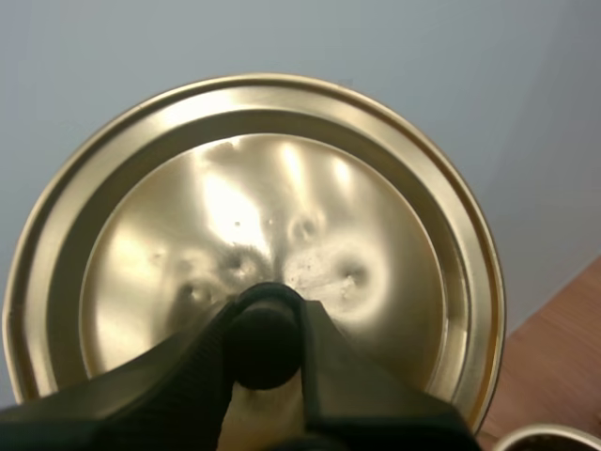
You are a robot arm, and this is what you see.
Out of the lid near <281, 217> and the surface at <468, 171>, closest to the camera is the lid near <281, 217>.
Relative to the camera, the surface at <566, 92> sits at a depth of 417 mm.
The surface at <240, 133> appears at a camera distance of 138 mm.
